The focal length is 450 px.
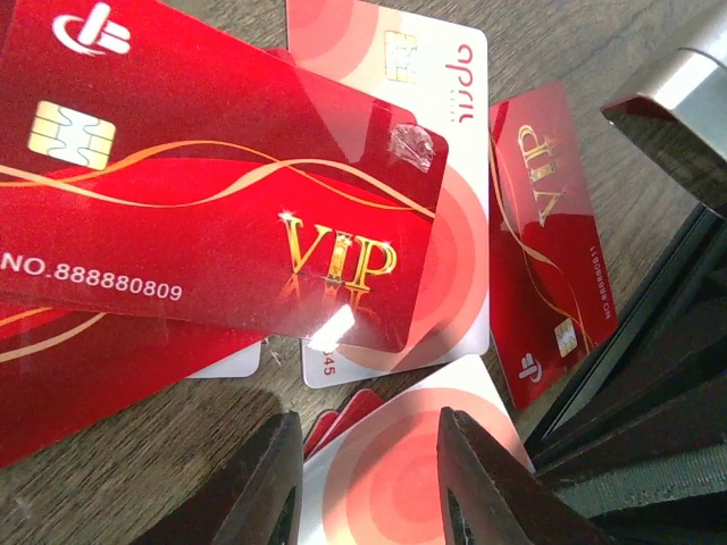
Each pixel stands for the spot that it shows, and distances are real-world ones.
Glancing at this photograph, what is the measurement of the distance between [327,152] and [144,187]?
1.44 inches

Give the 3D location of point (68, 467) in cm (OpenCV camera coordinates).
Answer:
(-5.3, 3.4, 7.7)

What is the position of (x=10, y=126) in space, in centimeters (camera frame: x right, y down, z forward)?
(-5.6, -2.3, 6.9)

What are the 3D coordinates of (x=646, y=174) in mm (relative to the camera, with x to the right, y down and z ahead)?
(99, -36, 157)

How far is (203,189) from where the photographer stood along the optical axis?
8.3cm

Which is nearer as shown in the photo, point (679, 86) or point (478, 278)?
point (679, 86)

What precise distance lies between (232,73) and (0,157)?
40 millimetres

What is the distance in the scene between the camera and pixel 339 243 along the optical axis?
9.7 centimetres

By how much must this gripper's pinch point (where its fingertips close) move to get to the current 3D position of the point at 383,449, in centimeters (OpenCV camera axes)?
(0.3, 0.6, 1.1)

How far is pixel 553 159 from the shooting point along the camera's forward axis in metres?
0.132

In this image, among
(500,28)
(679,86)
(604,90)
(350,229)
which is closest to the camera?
(679,86)

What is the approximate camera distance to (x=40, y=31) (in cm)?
7.0

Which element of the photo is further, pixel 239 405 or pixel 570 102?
pixel 570 102

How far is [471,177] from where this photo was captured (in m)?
0.116

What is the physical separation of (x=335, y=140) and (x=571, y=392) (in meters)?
0.112

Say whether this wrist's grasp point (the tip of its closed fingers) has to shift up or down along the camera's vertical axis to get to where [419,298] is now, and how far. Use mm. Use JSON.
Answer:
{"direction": "up", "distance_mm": 29}

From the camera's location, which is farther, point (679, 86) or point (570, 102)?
point (570, 102)

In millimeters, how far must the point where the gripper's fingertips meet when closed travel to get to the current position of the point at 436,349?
30

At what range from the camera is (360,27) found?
98 mm

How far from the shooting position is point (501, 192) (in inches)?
4.83

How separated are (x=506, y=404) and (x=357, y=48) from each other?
4.06 inches

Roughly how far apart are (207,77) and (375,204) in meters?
0.042

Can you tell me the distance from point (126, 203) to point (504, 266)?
94mm

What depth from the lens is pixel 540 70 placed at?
128 millimetres

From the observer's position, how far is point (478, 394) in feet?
0.361

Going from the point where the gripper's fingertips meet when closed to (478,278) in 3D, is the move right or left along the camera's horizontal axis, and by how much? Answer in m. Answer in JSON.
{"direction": "right", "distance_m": 0.029}

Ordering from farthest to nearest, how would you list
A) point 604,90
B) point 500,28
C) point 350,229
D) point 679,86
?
point 604,90, point 500,28, point 350,229, point 679,86
